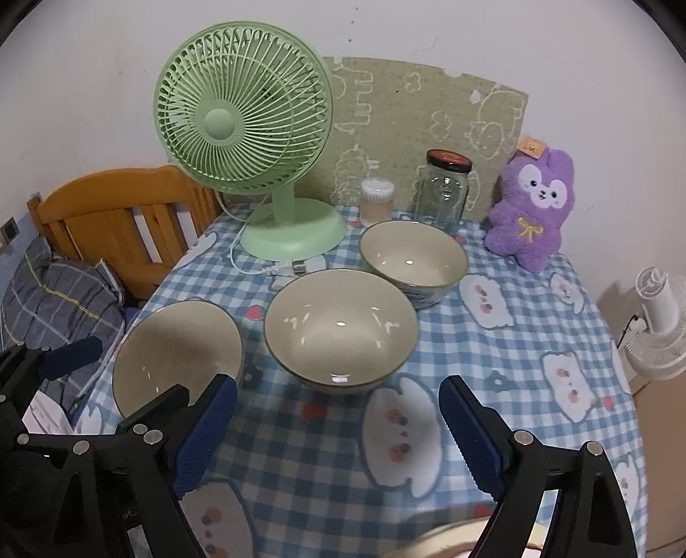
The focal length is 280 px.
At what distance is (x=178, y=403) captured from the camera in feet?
0.393

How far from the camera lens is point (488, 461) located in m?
0.061

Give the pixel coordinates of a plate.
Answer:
(431,551)

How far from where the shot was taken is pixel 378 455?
202 millimetres

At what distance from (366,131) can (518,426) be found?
1.540 ft

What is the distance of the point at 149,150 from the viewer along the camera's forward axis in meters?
0.464

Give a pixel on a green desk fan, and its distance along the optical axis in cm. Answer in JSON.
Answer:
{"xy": [244, 125], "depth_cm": 23.3}

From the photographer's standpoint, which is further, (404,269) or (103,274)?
(103,274)

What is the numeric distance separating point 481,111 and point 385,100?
0.529 feet

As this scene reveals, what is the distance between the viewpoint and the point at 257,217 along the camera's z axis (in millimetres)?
445

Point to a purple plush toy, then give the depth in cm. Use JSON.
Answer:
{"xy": [532, 207], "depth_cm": 35.9}

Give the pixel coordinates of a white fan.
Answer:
[665,322]

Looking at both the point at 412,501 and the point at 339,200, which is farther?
the point at 339,200

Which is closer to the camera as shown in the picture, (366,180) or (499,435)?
(499,435)

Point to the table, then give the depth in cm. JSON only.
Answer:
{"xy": [523, 354], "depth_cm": 28.0}

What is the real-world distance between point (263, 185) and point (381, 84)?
260 mm

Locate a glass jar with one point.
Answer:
(445,189)

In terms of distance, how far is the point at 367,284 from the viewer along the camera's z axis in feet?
0.885

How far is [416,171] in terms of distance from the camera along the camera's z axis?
0.463m

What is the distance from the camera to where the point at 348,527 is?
0.154 meters

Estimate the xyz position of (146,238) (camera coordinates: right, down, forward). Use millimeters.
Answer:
(-530, -120, 627)

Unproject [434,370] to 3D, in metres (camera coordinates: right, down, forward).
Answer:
(0.094, 0.092, 0.267)

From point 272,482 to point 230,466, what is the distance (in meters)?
0.039
